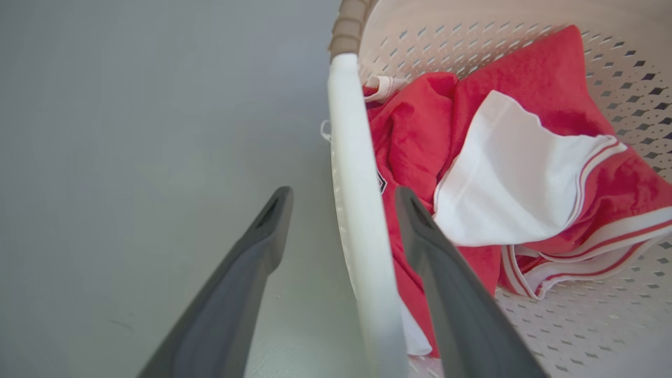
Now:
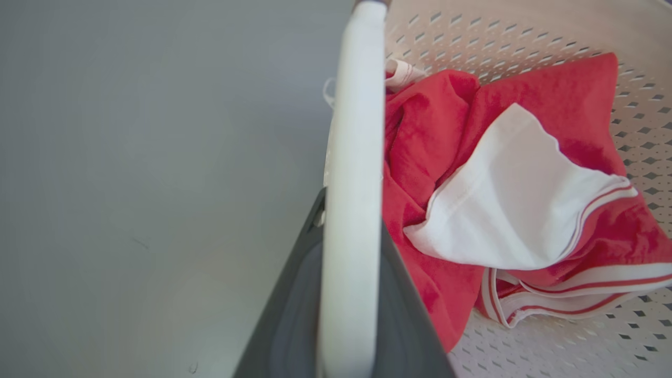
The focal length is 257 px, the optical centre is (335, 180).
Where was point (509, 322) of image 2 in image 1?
[537, 294]
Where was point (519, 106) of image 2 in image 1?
[497, 92]
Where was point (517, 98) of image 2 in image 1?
[495, 85]
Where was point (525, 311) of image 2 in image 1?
[551, 280]
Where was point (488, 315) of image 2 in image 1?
[516, 292]
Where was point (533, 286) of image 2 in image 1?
[553, 255]
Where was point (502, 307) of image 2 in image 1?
[527, 281]
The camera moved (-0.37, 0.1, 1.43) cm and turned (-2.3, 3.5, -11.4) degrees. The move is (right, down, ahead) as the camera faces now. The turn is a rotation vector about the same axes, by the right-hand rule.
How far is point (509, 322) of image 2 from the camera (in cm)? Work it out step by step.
In image 1: (537, 294)
Lens distortion: too large to triangulate
Depth by eye ≈ 16.0 cm
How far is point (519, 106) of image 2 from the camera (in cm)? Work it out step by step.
In image 1: (497, 92)
Lens distortion: small
With the camera's turn undone = (497, 92) rotated by (2.3, -3.5, 11.4) degrees = (492, 116)
Parallax in x = 492 - 519 = -27 px
Pixels from centre = 492 - 335 = 157 px
Depth = (focal length · move right - pixels from centre · move ahead) / parallax = (257 · (-0.37) - 157 · 1.43) / (-27) = (-95.09 - 224.51) / (-27) = -319.6 / (-27) = 11.8 cm
